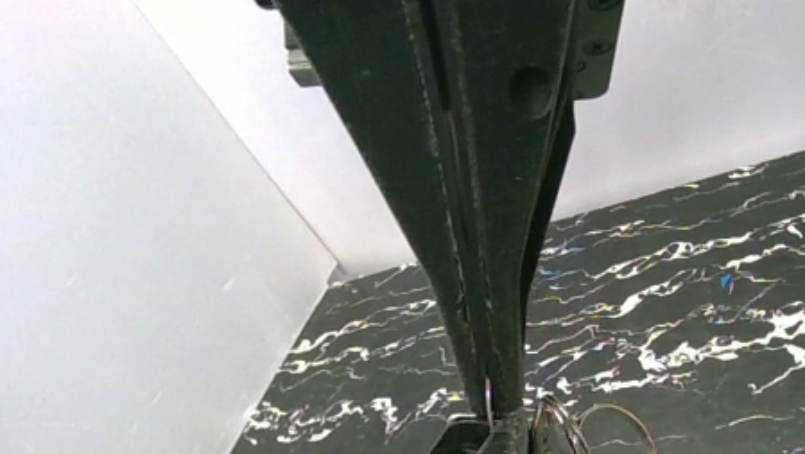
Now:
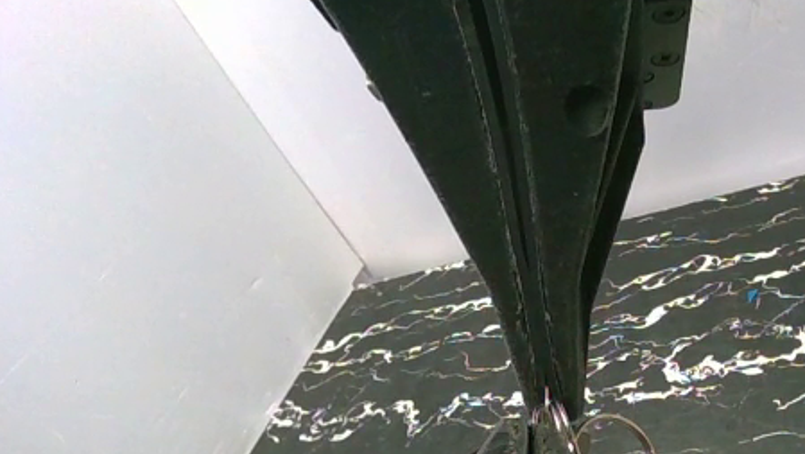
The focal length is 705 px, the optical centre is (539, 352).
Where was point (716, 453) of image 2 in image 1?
[693, 439]
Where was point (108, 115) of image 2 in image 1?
[67, 118]
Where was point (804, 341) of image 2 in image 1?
[777, 325]
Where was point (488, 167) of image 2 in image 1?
[428, 157]
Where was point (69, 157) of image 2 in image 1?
[28, 161]
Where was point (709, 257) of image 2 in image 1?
[682, 244]
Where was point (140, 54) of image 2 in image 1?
[99, 54]
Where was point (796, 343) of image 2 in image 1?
[770, 327]
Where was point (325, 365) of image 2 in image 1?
[301, 365]
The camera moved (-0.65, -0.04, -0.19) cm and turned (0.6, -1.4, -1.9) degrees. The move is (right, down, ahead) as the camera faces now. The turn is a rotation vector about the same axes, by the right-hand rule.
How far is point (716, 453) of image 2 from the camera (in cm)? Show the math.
In image 1: (693, 439)
Lens distortion: small
Without the rotation = (693, 439) rotated by (-0.6, 1.4, 1.9) degrees = (708, 452)
Disparity in x = 708 - 716 = -8 px, too small to triangulate
Estimated depth ≈ 51.5 cm
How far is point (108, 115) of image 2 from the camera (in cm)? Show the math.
In image 1: (67, 118)
Lens distortion: small
Without the rotation = (67, 118) rotated by (-0.6, 1.4, 1.9) degrees = (101, 115)
Disparity in x = 101 - 108 = -7 px, too small to triangulate
Estimated depth ≈ 70.3 cm
